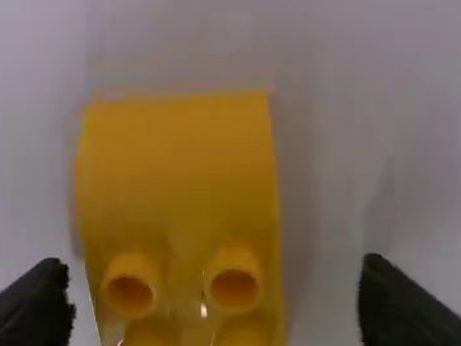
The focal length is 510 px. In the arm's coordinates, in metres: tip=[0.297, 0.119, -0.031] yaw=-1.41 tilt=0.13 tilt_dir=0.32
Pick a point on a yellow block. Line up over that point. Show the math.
Yellow block: pixel (181, 186)
Spot straight below the gripper: (214, 285)
Offset right in the picture ≈ -0.004 m
Offset up in the picture ≈ 0.027 m
Picture right, in the arm's axes = (cos(yaw), sin(yaw)) = (cos(-1.41), sin(-1.41)) = (0.160, -0.987)
Picture up, in the arm's axes = (-sin(yaw), cos(yaw)) = (0.987, 0.160)
Move = offset right × picture right + offset up × picture up = -0.004 × (0.160, -0.987) + 0.027 × (0.987, 0.160) = (0.026, 0.008) m
Target = tip + move = (0.297, 0.119) + (0.026, 0.008) = (0.323, 0.127) m
Distance to move = √(0.026² + 0.008²) = 0.027 m
Lined up to begin with (within 0.02 m)? 0.027 ≥ 0.02, so no
